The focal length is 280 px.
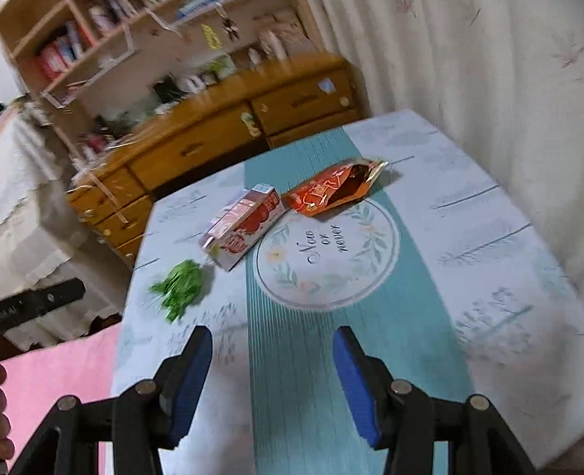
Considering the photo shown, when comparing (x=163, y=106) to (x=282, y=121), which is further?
(x=163, y=106)

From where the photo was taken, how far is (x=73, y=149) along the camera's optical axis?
93.1 cm

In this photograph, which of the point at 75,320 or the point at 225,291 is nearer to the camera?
the point at 225,291

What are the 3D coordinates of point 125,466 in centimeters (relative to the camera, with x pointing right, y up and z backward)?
(-3.8, -5.3, -4.0)

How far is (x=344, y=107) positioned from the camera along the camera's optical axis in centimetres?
88.4

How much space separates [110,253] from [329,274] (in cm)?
123.0

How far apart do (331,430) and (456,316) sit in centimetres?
17.4

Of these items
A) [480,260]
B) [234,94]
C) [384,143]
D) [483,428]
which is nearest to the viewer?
[483,428]

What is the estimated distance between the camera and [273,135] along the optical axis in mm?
917

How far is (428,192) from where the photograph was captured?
14.98 inches

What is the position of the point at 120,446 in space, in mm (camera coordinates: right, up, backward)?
(-42, -52, -46)

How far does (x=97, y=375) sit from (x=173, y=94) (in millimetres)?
1180

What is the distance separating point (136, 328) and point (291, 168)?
1.300ft

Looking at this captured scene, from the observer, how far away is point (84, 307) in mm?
1174

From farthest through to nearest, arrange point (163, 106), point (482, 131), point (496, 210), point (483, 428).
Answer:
point (163, 106) → point (482, 131) → point (496, 210) → point (483, 428)

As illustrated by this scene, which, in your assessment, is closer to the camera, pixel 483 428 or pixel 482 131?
pixel 483 428

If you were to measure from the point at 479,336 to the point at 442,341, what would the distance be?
4.4cm

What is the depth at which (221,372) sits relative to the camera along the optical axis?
29.6cm

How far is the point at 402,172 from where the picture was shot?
1.400 feet

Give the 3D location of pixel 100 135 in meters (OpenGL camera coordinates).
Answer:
(-0.918, 0.520, -1.077)

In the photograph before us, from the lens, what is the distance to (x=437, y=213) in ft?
1.154

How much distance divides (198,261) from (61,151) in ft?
3.696

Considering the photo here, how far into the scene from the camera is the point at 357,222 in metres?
0.385
